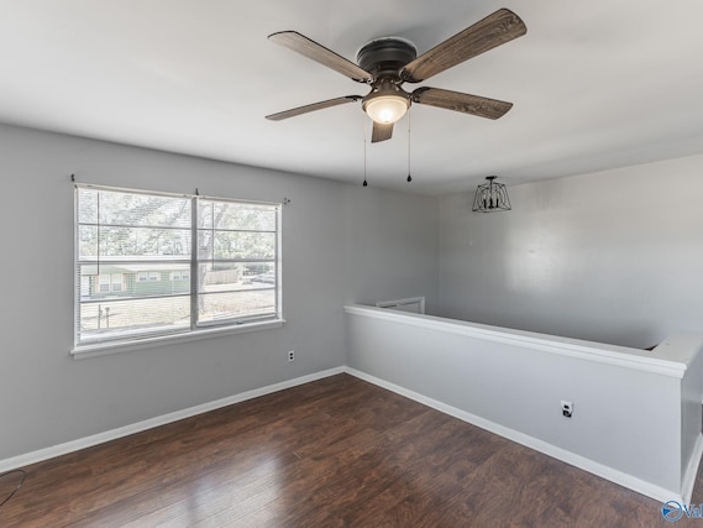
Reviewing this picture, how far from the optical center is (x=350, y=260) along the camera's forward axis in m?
4.39

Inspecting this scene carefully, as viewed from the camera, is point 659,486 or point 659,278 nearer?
point 659,486

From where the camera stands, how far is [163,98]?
6.58ft

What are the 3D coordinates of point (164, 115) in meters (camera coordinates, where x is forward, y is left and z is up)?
(2.25, 1.24, 0.99)

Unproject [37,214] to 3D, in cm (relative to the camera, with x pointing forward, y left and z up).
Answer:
(246, 231, 36)

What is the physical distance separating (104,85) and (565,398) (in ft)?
11.7

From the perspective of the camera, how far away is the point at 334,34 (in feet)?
4.78

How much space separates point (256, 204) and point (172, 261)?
3.34ft

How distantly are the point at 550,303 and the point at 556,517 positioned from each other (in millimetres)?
2897

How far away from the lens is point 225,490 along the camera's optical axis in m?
2.19

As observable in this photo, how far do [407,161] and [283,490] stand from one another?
9.63 ft

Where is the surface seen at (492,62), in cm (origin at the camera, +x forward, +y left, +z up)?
(168, -68, 98)

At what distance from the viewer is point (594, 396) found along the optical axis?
7.88 feet

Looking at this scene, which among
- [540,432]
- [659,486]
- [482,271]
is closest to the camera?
[659,486]

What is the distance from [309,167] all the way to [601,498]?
347 cm

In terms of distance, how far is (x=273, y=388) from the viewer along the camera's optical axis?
12.2 ft

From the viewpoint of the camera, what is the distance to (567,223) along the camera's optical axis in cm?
420

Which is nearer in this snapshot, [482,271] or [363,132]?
[363,132]

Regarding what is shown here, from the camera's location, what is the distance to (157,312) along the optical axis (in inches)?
120

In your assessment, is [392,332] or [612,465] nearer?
[612,465]

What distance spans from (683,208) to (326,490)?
4.19m

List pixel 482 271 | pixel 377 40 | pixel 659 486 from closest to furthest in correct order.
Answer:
pixel 377 40 < pixel 659 486 < pixel 482 271

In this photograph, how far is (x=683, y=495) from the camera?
212 centimetres
